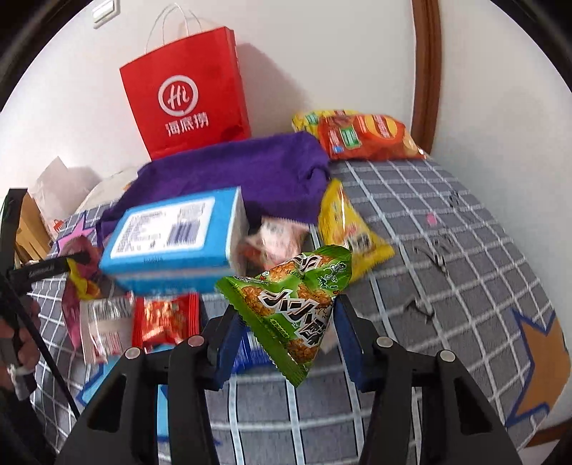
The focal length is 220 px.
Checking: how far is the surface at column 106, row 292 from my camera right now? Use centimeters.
Roughly 19.9 cm

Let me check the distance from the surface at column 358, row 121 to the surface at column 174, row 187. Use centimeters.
Roughly 34.6 cm

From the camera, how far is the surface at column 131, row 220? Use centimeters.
Roughly 19.7 cm

